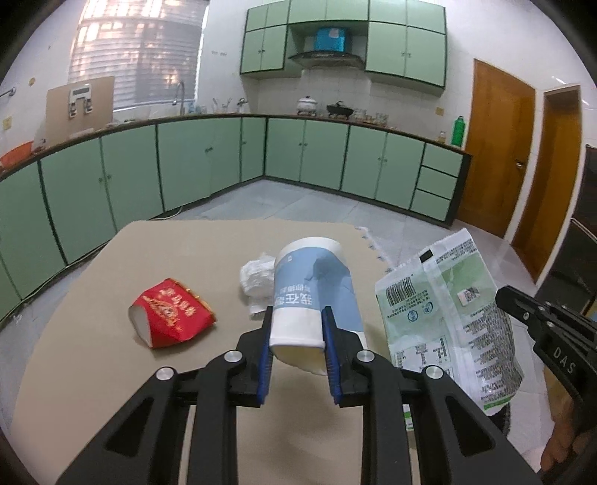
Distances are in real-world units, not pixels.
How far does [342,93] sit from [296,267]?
2.77m

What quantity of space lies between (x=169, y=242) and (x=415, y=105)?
262.3 cm

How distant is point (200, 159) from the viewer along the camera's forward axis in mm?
1633

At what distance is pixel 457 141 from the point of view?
157.7 cm

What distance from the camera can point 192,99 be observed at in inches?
68.37

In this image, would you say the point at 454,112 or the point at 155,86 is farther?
the point at 454,112

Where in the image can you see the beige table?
(93, 354)

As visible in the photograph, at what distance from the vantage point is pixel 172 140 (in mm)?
1321

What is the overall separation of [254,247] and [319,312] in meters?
0.28

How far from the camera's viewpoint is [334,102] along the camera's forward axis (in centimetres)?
222.2

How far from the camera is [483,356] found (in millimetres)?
127

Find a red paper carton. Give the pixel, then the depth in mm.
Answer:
[172, 313], 219 mm

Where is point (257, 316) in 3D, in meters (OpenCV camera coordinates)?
(-0.049, 0.073, 0.258)

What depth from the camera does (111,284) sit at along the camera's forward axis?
0.26 metres

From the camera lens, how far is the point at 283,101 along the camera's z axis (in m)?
2.45

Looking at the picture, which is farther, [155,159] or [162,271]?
[155,159]

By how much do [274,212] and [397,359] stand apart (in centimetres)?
166.2

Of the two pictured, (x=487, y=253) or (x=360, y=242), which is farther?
(x=487, y=253)

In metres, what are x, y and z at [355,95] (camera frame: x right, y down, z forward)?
(0.638, -1.792, 2.073)
